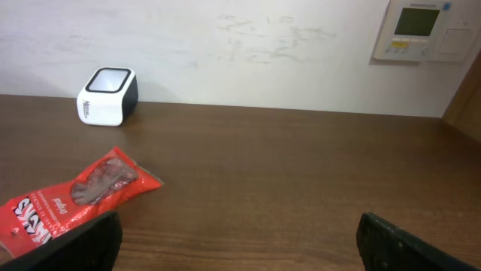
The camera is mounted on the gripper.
Operator: Sideways distance, fingertips to the glossy red plastic packet? Use a full sentence.
Robot: Centering the tool tip on the glossy red plastic packet calls for a sideways translation of 0.202 m to the left.
Operator: how far in front of the tool tip is the glossy red plastic packet, along the approach
Use a full sentence.
Robot: The approach depth from the fingertips to the glossy red plastic packet is about 0.120 m.
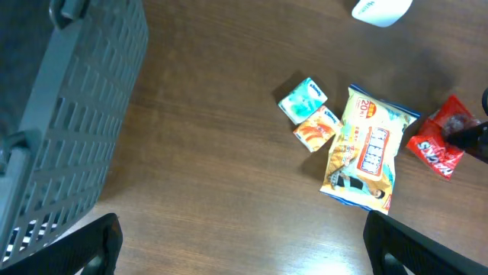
Operator: Sideways distance, fingertips to the grey slatted basket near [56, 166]? Use a full sentence.
Robot: Centering the tool tip on the grey slatted basket calls for a sideways translation of 0.171 m to the left.
Operator: how far in front of the tool tip is the grey slatted basket, along the approach
Use a full sentence.
Robot: The approach depth from the fingertips to the grey slatted basket is about 0.118 m.
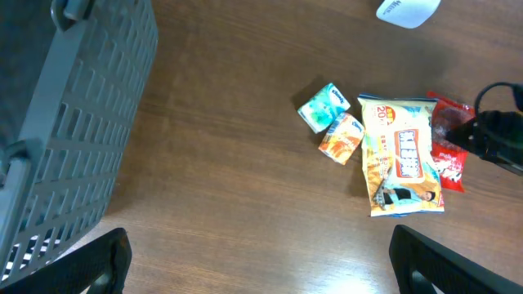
Operator: Sideways distance, fingertips to the grey slatted basket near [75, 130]? Use a full sentence.
Robot: Centering the tool tip on the grey slatted basket calls for a sideways translation of 0.160 m to the left.
Operator: how far in front of the tool tip is the grey slatted basket, along the approach
Use a full sentence.
Robot: The approach depth from the fingertips to the grey slatted basket is about 0.138 m.
